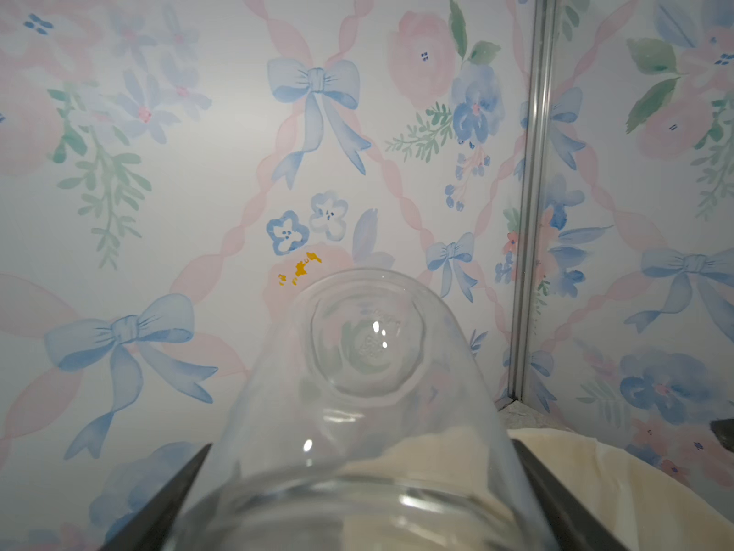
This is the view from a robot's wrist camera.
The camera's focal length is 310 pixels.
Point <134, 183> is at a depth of 34.6cm.
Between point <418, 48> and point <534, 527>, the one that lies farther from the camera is point <418, 48>.
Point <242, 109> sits 39.7cm from the camera.
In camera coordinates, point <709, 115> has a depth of 49.4cm.
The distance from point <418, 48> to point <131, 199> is 48.3cm.
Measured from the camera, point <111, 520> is 37.7cm away.
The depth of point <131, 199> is 34.6cm.
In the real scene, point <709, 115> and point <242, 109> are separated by 70.1cm, point to point.
